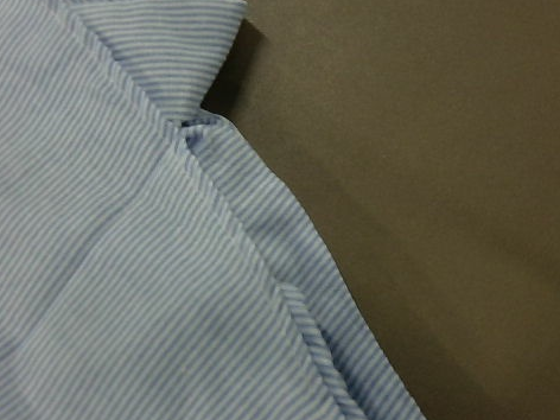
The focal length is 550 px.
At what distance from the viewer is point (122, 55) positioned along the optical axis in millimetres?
189

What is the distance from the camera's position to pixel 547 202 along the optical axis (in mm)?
158

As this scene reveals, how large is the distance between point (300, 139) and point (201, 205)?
0.041m

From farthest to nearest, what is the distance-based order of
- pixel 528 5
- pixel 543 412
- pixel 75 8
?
pixel 75 8 > pixel 528 5 > pixel 543 412

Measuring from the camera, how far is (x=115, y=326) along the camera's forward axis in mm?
174

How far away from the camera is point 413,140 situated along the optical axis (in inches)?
6.79

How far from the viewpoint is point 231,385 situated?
0.523ft

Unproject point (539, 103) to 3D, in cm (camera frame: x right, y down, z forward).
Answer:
(8.0, -3.3, 16.4)

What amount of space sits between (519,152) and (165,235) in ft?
0.367

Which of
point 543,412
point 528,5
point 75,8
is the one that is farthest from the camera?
point 75,8

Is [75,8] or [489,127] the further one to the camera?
[75,8]

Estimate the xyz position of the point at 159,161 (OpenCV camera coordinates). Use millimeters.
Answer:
(-38, -15, 178)

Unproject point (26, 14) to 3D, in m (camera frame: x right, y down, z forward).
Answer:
(-0.092, -0.071, 0.204)

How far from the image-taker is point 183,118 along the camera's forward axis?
0.182 metres

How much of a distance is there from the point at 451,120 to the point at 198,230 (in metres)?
0.086

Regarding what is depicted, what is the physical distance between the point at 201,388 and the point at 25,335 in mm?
64

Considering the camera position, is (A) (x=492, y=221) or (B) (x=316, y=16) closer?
(A) (x=492, y=221)

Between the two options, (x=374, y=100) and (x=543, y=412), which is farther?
(x=374, y=100)

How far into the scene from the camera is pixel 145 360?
6.66 inches

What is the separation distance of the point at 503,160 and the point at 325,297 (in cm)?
6.9

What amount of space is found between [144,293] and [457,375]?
0.316ft

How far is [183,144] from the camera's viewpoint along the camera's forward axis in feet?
0.573

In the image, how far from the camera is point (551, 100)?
0.535 ft
